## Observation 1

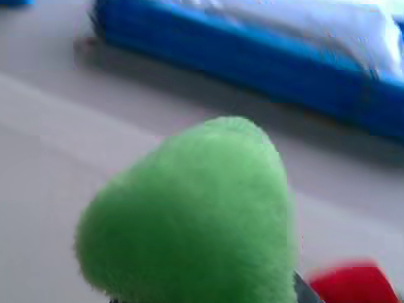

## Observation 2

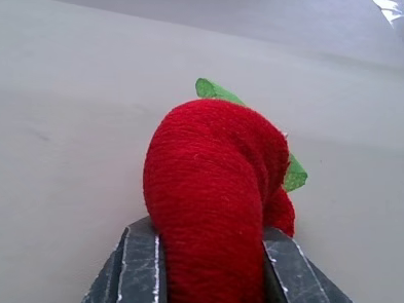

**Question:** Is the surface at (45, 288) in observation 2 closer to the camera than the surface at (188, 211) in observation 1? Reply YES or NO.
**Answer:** NO

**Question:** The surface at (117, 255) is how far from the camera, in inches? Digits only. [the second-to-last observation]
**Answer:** 2.3

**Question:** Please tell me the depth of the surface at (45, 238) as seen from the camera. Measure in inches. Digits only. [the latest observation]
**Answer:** 4.0

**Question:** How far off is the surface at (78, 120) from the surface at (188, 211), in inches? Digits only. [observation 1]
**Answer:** 9.6

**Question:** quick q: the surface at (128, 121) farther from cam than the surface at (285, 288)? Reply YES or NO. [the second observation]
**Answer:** YES

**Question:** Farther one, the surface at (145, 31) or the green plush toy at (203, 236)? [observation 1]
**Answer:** surface at (145, 31)

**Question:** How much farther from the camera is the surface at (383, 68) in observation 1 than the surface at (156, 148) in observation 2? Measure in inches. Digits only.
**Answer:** 10.0

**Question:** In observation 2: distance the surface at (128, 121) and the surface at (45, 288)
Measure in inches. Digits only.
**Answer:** 2.5

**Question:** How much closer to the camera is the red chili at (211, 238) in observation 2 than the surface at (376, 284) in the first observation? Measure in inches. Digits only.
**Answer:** 5.2

